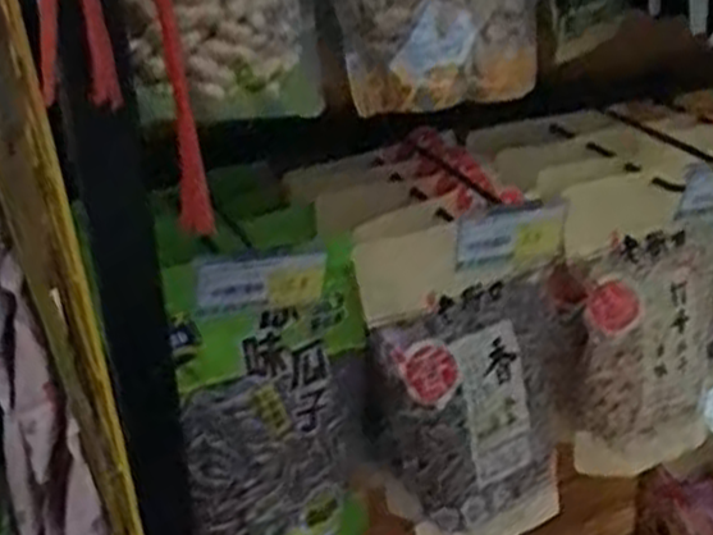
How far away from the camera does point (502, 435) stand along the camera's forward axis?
75.1cm

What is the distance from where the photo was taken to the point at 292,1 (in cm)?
53.0

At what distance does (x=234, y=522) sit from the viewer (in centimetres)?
69.9

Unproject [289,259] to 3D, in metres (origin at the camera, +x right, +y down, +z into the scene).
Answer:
(-0.039, -0.005, 0.598)

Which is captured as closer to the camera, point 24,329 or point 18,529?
point 24,329

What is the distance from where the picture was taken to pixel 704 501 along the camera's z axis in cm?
104.7

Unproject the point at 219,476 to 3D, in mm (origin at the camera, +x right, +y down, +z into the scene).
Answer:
(-92, 141, 687)

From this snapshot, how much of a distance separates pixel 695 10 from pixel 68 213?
53.5 centimetres

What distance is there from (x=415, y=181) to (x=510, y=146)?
0.301 feet

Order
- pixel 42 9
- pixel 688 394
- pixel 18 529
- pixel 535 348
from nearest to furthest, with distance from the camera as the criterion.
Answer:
pixel 42 9 → pixel 18 529 → pixel 535 348 → pixel 688 394

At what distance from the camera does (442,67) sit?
61.2 cm

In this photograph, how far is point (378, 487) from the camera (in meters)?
0.751

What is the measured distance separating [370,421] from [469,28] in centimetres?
28.5

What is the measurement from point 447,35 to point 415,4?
0.026m

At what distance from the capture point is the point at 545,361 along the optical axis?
771 mm

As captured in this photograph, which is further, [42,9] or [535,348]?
[535,348]

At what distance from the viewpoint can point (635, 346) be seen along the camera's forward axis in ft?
2.615

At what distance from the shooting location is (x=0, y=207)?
49.0 cm

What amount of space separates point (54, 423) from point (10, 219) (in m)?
0.111

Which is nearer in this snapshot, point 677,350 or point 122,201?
point 122,201

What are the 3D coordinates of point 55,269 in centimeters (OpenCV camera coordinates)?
(-14.9, 0.1, 50.8)

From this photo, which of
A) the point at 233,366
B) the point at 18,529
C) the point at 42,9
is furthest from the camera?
the point at 233,366

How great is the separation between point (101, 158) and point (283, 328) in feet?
0.768
